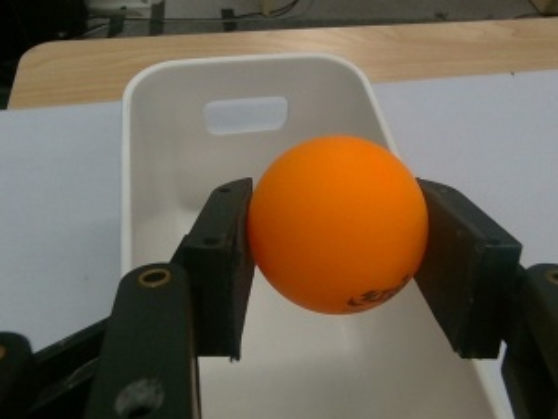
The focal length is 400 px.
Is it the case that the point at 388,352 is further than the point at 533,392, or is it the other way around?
the point at 388,352

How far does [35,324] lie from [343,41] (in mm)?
332

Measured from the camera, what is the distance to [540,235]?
244 millimetres

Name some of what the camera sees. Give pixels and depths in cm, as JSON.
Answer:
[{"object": "white bin", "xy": [167, 150], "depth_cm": 19.8}]

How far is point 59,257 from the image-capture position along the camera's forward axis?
226 mm

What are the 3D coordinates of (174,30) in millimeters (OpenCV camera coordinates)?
(-401, -691, 1532)

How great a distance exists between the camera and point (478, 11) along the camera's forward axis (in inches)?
63.11

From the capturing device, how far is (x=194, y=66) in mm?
167

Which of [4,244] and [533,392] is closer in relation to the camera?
[533,392]

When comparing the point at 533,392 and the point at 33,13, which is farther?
the point at 33,13

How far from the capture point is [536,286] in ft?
0.213

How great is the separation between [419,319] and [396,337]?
0.99 inches

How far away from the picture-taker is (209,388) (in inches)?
7.50

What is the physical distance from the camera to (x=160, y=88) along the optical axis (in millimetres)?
170

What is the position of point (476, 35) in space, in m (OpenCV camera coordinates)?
(0.198, -0.174, 0.388)

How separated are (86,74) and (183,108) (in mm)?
203

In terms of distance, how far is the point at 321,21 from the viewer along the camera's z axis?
1.529 meters

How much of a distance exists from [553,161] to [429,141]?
0.294 feet
